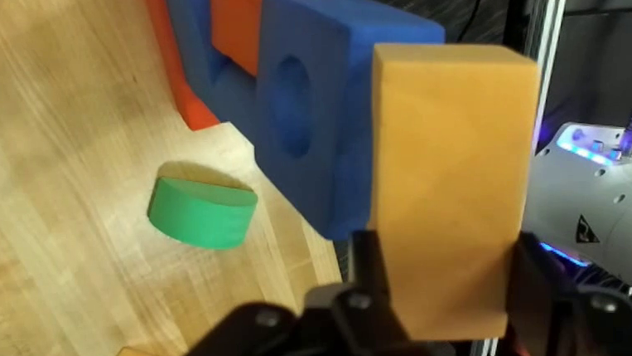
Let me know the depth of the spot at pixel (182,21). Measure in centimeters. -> 35.7 cm.
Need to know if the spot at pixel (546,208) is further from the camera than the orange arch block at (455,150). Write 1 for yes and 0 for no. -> 1
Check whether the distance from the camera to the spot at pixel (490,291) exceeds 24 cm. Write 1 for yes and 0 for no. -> 0
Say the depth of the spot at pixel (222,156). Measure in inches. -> 19.1 in.
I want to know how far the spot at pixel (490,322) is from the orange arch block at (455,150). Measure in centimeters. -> 5.1 cm.
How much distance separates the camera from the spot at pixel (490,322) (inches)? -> 6.6 in.
